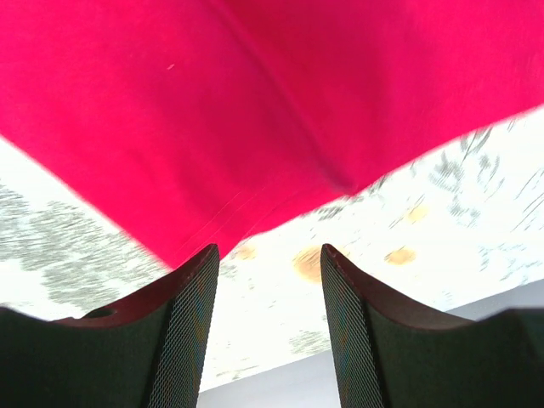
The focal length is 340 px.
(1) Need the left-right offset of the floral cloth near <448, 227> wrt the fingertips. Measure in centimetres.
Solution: Right 11.3 centimetres.
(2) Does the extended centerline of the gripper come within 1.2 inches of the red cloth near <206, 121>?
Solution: No.
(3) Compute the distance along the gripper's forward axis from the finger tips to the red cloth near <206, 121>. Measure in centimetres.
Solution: 5.3 centimetres.
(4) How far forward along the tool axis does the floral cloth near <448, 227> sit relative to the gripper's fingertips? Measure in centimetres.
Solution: 4.5 centimetres.
